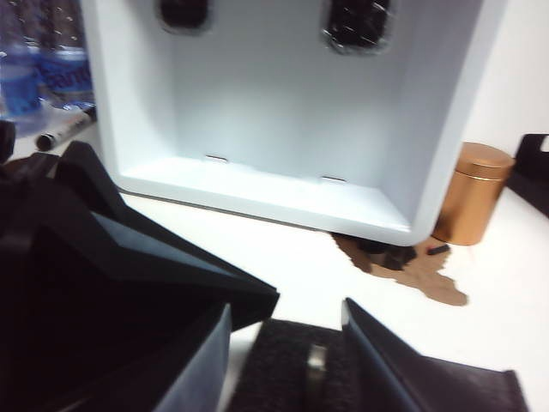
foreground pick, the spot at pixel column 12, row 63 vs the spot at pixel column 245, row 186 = the spot at pixel column 245, row 186
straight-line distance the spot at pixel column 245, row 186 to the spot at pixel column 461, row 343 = 182mm
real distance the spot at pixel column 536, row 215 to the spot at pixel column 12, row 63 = 516mm
